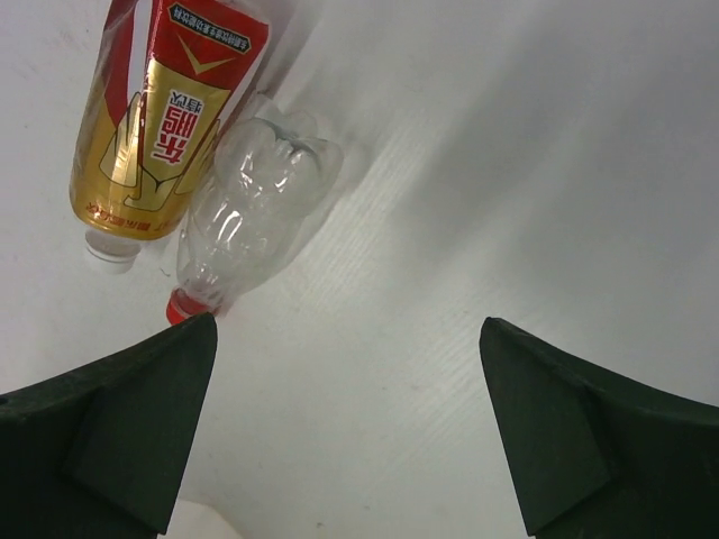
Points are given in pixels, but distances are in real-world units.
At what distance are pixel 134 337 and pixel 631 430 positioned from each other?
340 millimetres

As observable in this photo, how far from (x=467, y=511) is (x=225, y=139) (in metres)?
0.28

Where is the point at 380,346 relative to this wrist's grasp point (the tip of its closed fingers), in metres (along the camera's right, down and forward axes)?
(0.017, 0.030, 0.128)

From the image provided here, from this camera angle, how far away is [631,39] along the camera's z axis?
19.9 centimetres

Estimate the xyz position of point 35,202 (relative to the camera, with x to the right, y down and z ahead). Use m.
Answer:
(-0.239, -0.049, 0.325)

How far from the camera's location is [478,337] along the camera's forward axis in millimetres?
258

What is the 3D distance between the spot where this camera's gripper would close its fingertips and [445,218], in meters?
0.12

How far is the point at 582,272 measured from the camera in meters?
0.23

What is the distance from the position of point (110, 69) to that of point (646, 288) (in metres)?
0.28

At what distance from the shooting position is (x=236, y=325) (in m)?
0.30

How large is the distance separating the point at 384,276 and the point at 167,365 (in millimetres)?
169

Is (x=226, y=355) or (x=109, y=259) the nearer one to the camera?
(x=109, y=259)

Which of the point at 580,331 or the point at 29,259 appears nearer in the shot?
the point at 580,331

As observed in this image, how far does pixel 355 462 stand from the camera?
308 millimetres

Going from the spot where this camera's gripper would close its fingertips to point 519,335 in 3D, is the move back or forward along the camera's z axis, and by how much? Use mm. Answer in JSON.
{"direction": "back", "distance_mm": 29}

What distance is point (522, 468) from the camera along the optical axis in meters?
0.11

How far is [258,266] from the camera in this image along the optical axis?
283 millimetres

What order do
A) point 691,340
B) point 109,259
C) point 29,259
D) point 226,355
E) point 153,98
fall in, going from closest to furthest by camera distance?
point 153,98 → point 691,340 → point 109,259 → point 226,355 → point 29,259

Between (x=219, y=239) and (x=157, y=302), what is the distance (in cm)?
9.2

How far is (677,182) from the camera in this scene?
20.9 centimetres

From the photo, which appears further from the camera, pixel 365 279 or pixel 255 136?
pixel 365 279

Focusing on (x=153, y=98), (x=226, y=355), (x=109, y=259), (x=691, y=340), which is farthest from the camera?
(x=226, y=355)

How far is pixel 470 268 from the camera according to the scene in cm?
24.8

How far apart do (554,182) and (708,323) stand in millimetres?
107

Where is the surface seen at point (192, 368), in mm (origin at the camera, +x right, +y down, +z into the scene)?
(-47, 29, 125)

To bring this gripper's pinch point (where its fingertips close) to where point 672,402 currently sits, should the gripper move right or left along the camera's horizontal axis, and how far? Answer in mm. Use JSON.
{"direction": "right", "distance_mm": 58}

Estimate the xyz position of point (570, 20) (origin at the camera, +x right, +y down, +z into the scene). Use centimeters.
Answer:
(9.9, -11.5, 20.4)
